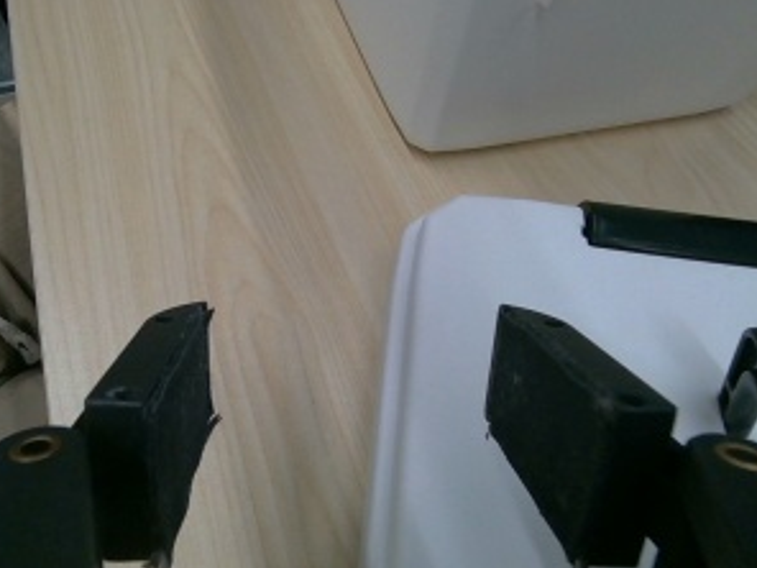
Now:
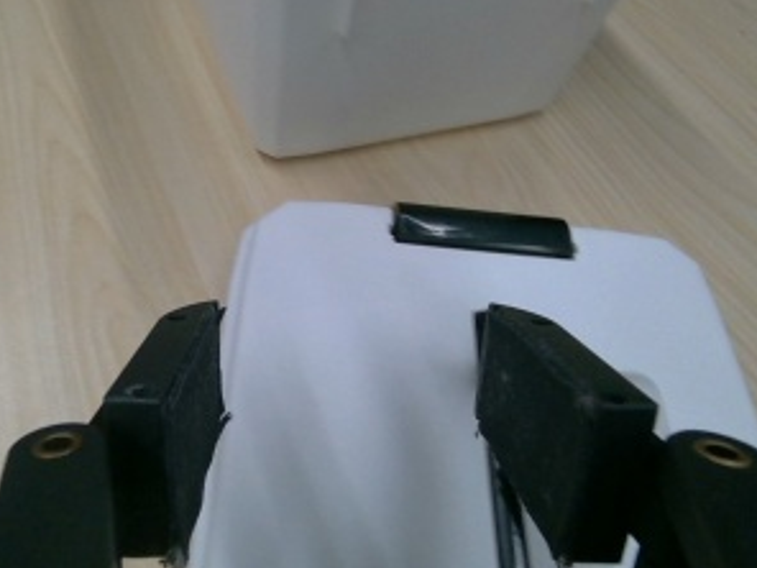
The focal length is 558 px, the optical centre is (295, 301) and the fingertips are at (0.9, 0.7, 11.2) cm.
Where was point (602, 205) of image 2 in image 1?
out of view
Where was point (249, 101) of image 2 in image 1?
[407, 87]
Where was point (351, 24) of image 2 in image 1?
out of view
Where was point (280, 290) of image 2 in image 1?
[456, 294]
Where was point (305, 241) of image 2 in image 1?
[482, 240]
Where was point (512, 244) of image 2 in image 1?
[735, 253]
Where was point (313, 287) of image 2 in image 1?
[494, 293]
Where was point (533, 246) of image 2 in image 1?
out of view
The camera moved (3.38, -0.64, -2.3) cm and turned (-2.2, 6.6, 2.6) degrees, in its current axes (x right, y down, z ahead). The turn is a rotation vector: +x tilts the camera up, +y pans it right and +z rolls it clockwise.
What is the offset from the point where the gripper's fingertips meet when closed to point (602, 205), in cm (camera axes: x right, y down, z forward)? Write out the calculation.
Match in image 1: out of view, so can't triangulate
Depth by eye ≈ 26.2 cm
Right of the camera = (x - centre x) × depth / focal length = (602 - 295) × 26.2 / 558 = 14.4 cm
Down from the camera = (y - centre y) × depth / focal length = (205 - 301) × 26.2 / 558 = -4.5 cm
From the fingertips = (right, down, depth) - fingertips = (14.4, -4.5, 26.2) - (0.9, 0.7, 11.2) = (13.5, -5.2, 15.0) cm
Would closing now pinch that exact spot? no
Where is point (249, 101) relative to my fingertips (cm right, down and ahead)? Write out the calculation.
Match in image 1: (407, 87)
Lens distortion: small
With the camera's turn undone = (407, 87) rotated by (2.2, -6.6, -2.6) degrees = (332, 62)
Shift in x = 332 - 249 = 83 px
Pixels from centre = 332 - 295 = 37 px
Depth = (focal length × move right - pixels from centre × move ahead) / shift = (558 × 3.38 - 37 × (-2.3)) / 83 = (1886.04 - (-85.1)) / 83 = 1971.14 / 83 = 23.7 cm
Right of the camera = (x - centre x) × depth / focal length = (249 - 295) × 23.7 / 558 = -2.0 cm
Down from the camera = (y - centre y) × depth / focal length = (101 - 301) × 23.7 / 558 = -8.5 cm
From the fingertips = (right, down, depth) - fingertips = (-2.0, -8.5, 23.7) - (0.9, 0.7, 11.2) = (-2.9, -9.2, 12.5) cm
Would closing now pinch that exact spot? no
